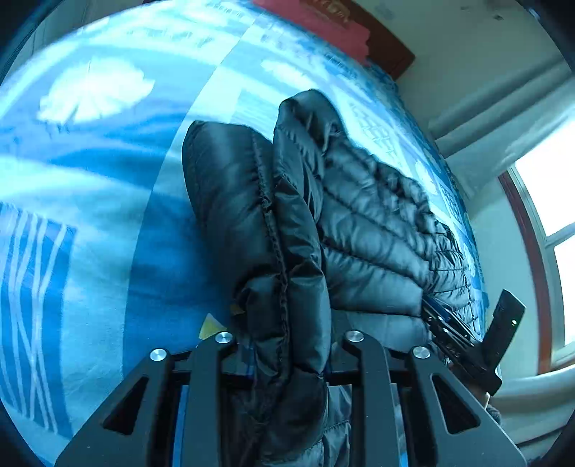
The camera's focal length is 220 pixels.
(1) Pixel (221, 180) and pixel (358, 88): distance?
[1] 1.475 metres
[2] 0.699 metres
[3] 0.331 metres
Solution: [2] 0.699 metres
(2) From where this photo was taken, how far away is pixel (242, 231)?
[1] 0.161 metres
[2] 0.103 metres
[3] 0.251 metres
[4] 0.066 metres
Solution: [2] 0.103 metres
(3) Can you tell how far pixel (174, 187) is from the camera?
[1] 0.141 metres
[2] 0.068 metres
[3] 0.293 metres
Solution: [1] 0.141 metres
